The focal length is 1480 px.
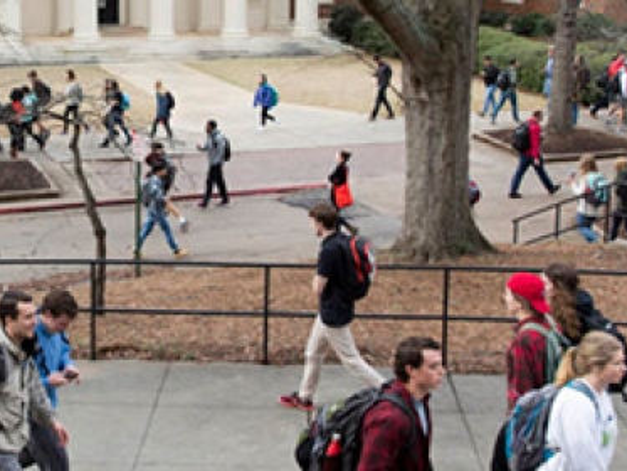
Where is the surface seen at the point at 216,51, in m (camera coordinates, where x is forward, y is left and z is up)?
(41.87, 2.74, 5.19)

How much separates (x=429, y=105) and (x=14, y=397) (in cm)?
862

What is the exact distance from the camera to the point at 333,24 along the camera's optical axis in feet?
147

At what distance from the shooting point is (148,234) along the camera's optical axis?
787 inches

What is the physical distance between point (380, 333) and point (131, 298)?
3.22 meters

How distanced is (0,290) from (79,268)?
5.73ft

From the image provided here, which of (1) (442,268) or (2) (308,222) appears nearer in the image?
(1) (442,268)

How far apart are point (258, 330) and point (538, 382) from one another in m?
5.66

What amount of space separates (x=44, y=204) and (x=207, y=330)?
1083cm

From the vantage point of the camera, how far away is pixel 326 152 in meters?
28.0

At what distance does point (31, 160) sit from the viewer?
26195 mm

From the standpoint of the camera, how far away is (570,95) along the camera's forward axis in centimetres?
2770

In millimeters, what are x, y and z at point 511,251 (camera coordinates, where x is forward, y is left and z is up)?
(16492, -2213, -178)

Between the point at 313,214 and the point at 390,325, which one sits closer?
the point at 313,214

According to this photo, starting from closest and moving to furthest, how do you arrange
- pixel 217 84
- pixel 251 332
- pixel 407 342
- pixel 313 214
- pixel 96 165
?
pixel 407 342, pixel 313 214, pixel 251 332, pixel 96 165, pixel 217 84

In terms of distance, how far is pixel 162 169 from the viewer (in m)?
19.5

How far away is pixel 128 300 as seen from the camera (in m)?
14.8

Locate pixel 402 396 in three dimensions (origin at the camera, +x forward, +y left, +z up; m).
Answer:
(6.30, -0.38, -0.68)

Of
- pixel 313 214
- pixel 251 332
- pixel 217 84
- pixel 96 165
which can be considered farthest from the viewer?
pixel 217 84

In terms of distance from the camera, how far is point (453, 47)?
598 inches

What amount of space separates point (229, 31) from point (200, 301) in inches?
1138

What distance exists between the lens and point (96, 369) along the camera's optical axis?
11.6 metres
